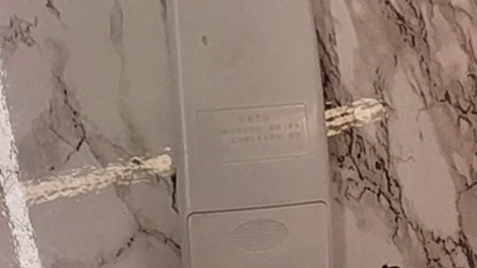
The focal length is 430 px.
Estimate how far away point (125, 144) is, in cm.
16.2
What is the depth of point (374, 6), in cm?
16.9
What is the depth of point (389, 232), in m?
0.154
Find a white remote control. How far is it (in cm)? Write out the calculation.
Position in the image: (251, 140)
Endpoints: (176, 126), (323, 115)
Apparent size = √((323 − 176)² + (126 − 115)²) = 147 px
True size ≈ 5.2 cm
Distance = focal length × true size ÷ apparent size = 430 × 5.2 ÷ 147 = 15.2 cm
